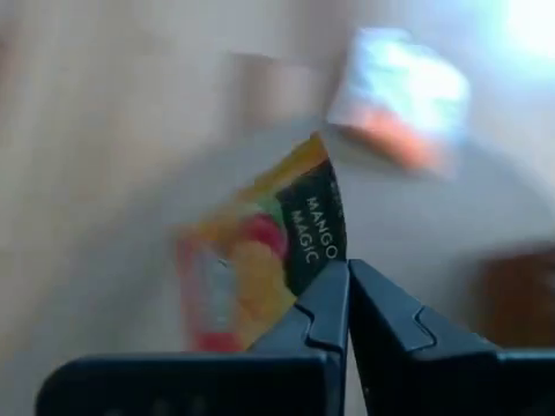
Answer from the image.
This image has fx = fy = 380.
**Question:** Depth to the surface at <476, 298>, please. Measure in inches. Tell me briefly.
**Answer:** The surface at <476, 298> appears at a camera distance of 7.6 in.

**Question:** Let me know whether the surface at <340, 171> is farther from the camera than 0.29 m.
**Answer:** No

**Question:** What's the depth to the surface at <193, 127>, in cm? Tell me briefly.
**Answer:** The distance from the camera to the surface at <193, 127> is 17.5 cm.

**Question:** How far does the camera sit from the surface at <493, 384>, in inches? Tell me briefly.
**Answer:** The surface at <493, 384> appears at a camera distance of 1.3 in.

